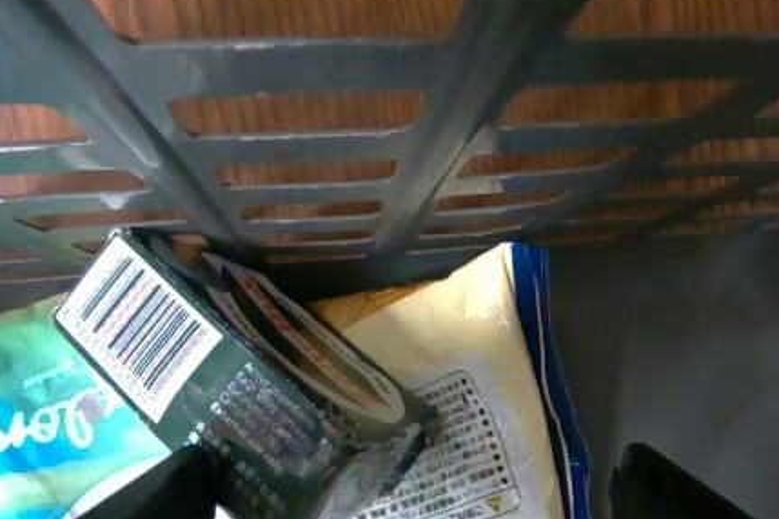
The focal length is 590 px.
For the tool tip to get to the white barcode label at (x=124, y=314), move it 51 mm left, 18 mm up and 21 mm forward.
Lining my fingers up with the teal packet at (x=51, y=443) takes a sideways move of 71 mm left.
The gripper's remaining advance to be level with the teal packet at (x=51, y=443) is 19 mm.
